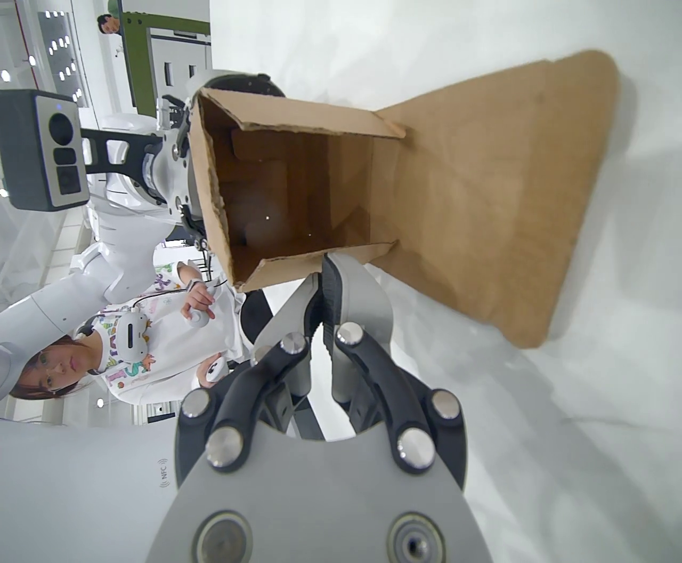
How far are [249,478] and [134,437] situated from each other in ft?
1.60

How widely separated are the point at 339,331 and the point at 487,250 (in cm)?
5.9

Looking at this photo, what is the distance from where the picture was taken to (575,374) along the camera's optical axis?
0.07 meters

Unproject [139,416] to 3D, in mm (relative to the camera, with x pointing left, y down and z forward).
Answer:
(3008, 2308, 3627)

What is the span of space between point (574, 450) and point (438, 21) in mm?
152

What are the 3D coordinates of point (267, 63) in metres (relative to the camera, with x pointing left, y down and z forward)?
(0.064, -0.188, 0.229)

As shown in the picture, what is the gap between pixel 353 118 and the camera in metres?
0.11

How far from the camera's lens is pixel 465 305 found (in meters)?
0.10

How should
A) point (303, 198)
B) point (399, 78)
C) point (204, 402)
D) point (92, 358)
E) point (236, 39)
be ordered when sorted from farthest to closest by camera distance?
point (92, 358) > point (236, 39) > point (303, 198) > point (399, 78) > point (204, 402)

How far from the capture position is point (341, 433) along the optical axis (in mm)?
263

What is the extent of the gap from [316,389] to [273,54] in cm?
35.4

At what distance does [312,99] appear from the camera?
17.5 centimetres

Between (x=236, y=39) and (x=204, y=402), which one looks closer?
(x=204, y=402)

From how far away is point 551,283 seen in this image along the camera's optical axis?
7.2 cm

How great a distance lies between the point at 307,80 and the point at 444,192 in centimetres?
14.3

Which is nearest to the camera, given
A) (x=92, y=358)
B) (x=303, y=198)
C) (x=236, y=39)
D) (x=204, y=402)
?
(x=204, y=402)

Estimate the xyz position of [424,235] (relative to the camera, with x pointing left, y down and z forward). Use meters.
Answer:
(-0.039, -0.013, 0.112)

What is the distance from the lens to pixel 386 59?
111mm

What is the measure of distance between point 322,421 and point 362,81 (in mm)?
347

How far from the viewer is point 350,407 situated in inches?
3.51

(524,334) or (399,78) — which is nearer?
(524,334)

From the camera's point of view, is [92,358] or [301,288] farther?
[92,358]

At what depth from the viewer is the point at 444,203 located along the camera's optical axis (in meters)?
0.10
